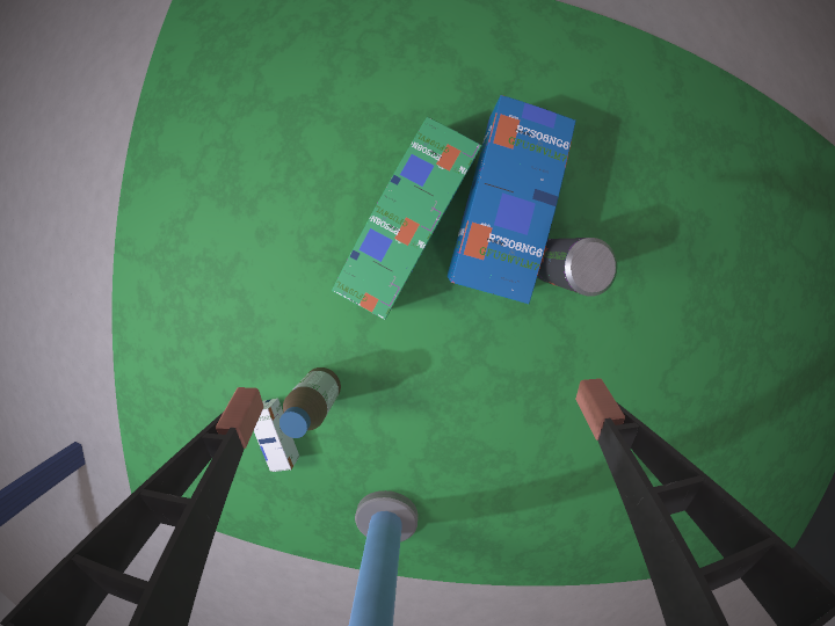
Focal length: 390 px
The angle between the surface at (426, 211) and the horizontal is 0 deg.
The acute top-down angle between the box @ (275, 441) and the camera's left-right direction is 76 deg.
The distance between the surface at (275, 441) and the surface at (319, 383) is 11.4 centimetres.
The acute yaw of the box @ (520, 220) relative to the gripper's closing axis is 74 deg.
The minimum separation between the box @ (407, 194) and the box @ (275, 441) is 18.0 centimetres.
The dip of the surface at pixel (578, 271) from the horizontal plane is 1 deg.
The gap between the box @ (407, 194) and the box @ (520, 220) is 0.4 centimetres.
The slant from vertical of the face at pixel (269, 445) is 90 deg.
